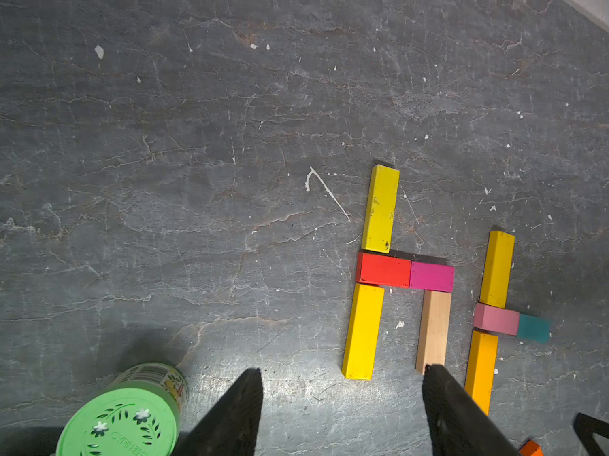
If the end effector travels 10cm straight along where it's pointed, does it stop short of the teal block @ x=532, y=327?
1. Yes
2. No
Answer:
1. Yes
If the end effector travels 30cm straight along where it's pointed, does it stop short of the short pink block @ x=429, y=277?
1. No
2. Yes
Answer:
1. No
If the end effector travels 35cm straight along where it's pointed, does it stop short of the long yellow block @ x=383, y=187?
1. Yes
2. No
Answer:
2. No
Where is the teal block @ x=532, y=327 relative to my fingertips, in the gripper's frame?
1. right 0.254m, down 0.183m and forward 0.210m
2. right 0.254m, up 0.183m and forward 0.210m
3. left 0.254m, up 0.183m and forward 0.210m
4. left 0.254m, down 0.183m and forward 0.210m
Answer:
1. right 0.254m, down 0.183m and forward 0.210m
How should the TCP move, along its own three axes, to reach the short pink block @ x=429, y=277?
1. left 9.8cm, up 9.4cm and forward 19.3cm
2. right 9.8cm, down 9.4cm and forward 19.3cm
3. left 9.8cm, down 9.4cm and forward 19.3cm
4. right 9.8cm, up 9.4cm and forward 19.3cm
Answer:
2. right 9.8cm, down 9.4cm and forward 19.3cm
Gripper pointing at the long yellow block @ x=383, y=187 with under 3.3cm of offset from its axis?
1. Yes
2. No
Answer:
2. No
